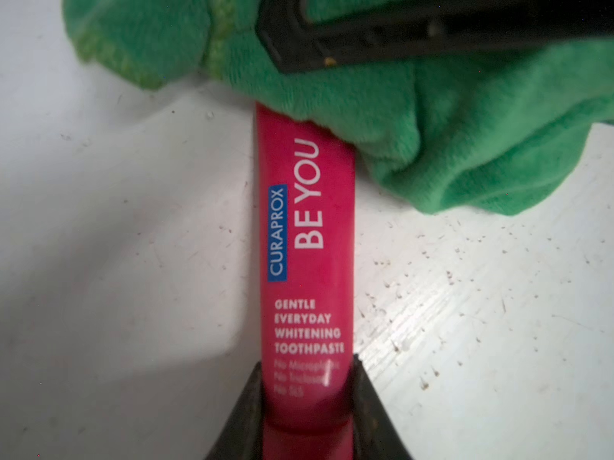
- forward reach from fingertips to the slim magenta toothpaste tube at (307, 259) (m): 0.009
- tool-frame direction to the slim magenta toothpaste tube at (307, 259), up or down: up
